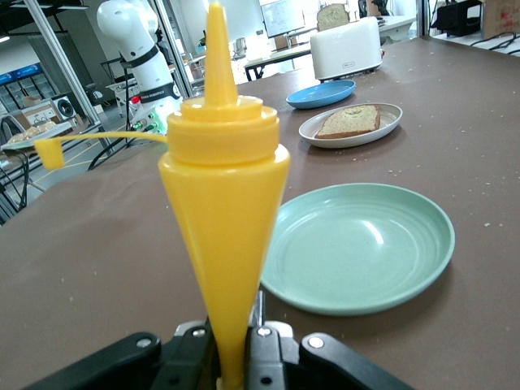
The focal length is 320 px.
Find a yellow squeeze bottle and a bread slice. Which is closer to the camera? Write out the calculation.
Yellow squeeze bottle: at (224, 166), depth ≈ 9.1 cm
Bread slice: at (358, 119), depth ≈ 61.7 cm
Comparison: 9.1 < 61.7
Closer to the camera: yellow squeeze bottle
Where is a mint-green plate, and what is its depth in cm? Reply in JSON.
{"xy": [356, 249], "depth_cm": 32.7}
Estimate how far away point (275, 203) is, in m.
0.10
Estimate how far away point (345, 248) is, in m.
0.33
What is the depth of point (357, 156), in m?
0.53
